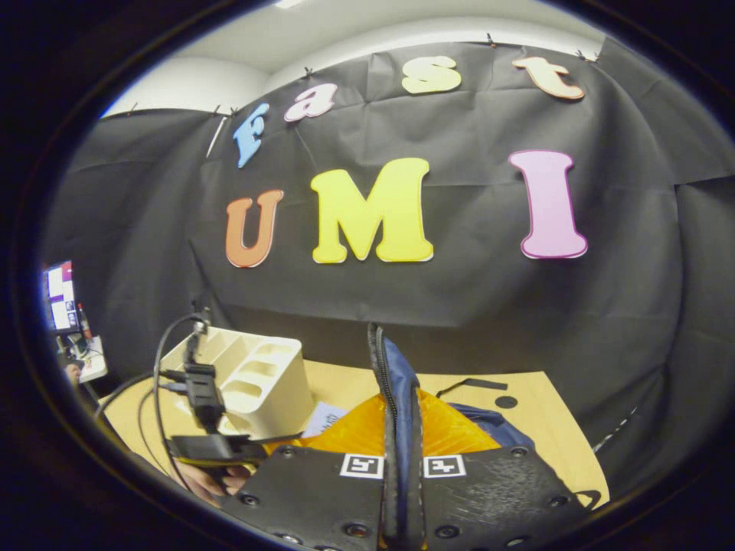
Operator: dist point 257,225 to the bookshelf @ 259,374 in cm? Round it. Don't use digits.
Robot: fifty-eight centimetres
Operator: Which one is more in the foreground, point 257,225 or the bookshelf @ 259,374?
Robot: the bookshelf @ 259,374
Operator: Which is farther away in this picture, point 599,233 or point 320,135?
Robot: point 320,135
Operator: I'd like the distance from the camera to point 599,215. Give it in cm. Round it. Don't use digits.
Robot: thirty-nine centimetres
Operator: What distance separates point 386,405 from the camera in cm? Round it. Don't use digits.
Robot: eleven centimetres
